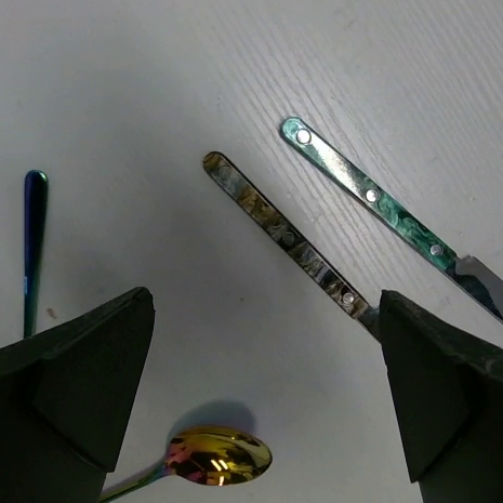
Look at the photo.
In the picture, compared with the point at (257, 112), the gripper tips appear lower.
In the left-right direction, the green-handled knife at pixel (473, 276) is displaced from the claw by 11 centimetres right.
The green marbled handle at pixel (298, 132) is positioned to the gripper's right.
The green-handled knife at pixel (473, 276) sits 23 centimetres from the camera.
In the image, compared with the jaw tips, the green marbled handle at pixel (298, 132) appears higher.
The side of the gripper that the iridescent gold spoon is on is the left.
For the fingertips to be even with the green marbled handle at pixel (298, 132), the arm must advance 10 centimetres.
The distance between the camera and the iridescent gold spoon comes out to 22 centimetres.
